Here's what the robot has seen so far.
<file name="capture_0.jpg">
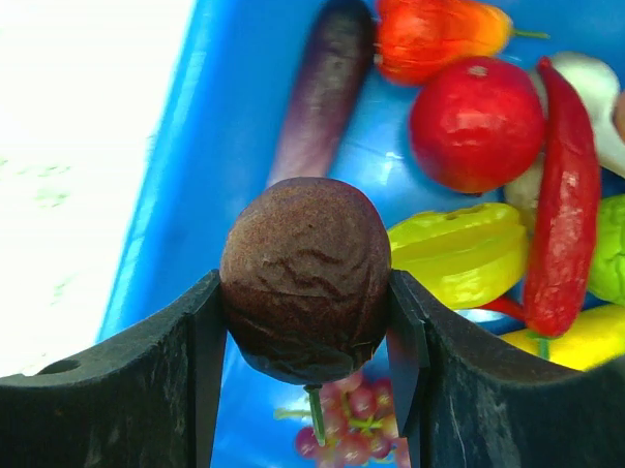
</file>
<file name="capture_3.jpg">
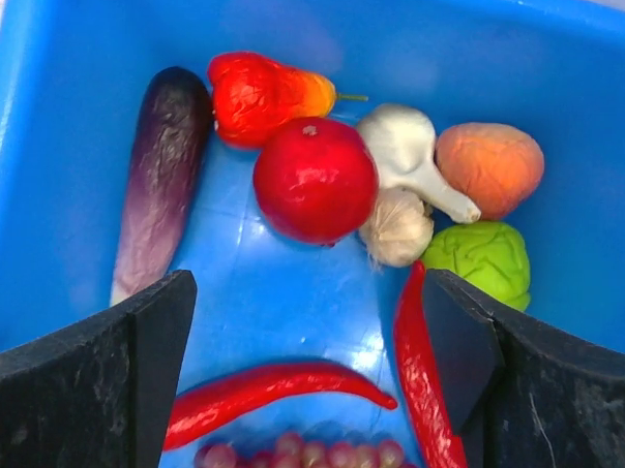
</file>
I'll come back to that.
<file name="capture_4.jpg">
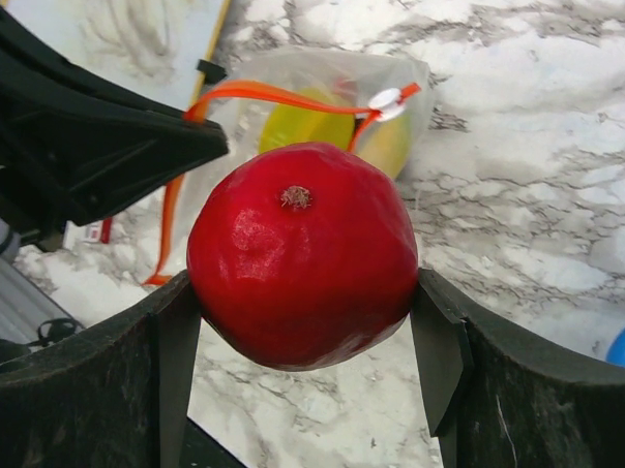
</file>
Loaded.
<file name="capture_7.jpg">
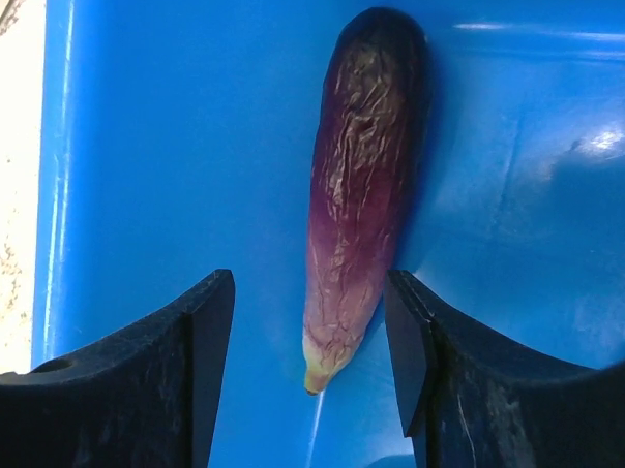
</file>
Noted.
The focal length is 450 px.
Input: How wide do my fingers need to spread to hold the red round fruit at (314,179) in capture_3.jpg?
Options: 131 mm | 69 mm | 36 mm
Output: 69 mm
